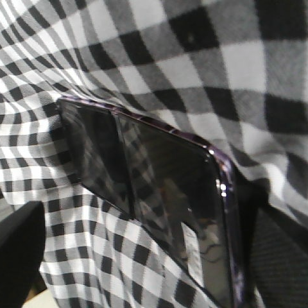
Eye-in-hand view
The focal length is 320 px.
What is the Euclidean distance from the gripper fingertips to the phone seen at (152,186)?
1.5 in
